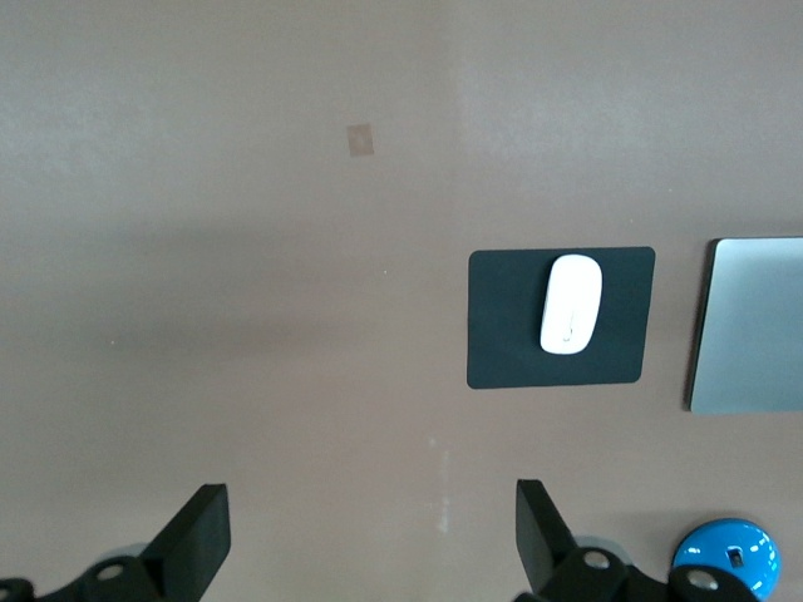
To fit around the mouse located at (570, 304), the fingers should spread 61 mm.
The length of the mouse located at (570, 304) is about 112 mm.
Between the lamp located at (728, 559) and the mouse located at (570, 304), the distance is 417 mm.
Of the lamp located at (728, 559) and the mouse located at (570, 304), the shallower in depth is the mouse.
